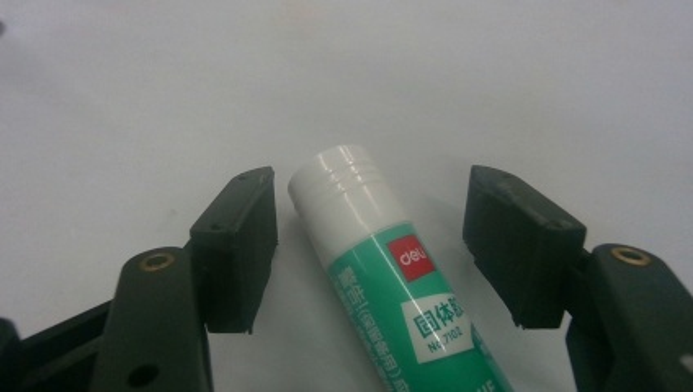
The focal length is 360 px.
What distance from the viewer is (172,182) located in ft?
0.38

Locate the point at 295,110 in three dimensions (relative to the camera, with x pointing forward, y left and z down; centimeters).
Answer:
(12.8, 1.8, -3.1)

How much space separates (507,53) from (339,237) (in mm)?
112

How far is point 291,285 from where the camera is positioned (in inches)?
4.02

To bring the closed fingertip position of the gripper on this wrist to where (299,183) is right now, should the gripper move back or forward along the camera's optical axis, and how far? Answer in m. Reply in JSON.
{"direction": "back", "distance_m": 0.020}

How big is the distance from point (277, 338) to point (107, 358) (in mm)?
55

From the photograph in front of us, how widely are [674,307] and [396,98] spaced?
10.0cm

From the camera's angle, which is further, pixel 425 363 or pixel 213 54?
pixel 213 54

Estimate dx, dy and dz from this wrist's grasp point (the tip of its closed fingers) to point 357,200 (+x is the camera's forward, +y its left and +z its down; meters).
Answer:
(-0.026, 0.006, -0.006)

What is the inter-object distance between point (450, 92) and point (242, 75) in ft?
0.26

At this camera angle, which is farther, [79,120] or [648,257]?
[79,120]

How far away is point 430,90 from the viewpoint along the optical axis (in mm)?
134

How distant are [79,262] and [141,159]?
0.119 feet

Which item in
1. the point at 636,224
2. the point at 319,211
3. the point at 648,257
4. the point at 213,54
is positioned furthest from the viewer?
the point at 213,54

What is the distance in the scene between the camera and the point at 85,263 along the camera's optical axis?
10.3 cm

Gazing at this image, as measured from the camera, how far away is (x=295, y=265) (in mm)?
104

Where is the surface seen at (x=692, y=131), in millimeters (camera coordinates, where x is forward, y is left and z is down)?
(129, -127, -24)

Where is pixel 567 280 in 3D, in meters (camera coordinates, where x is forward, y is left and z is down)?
(0.069, -0.044, 0.017)

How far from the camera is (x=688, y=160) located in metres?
0.12

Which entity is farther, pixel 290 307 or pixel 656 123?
pixel 656 123

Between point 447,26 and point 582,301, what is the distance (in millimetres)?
123

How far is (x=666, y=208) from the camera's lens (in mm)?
116

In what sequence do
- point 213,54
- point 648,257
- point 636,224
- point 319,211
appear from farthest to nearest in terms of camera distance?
point 213,54 → point 636,224 → point 319,211 → point 648,257

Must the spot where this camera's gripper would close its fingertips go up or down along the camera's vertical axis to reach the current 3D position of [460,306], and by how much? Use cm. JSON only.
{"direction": "down", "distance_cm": 1.9}

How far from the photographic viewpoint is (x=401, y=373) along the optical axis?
7.4cm

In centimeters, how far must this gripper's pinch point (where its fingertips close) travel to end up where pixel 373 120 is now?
3.7

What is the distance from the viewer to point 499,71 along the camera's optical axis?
0.457 feet
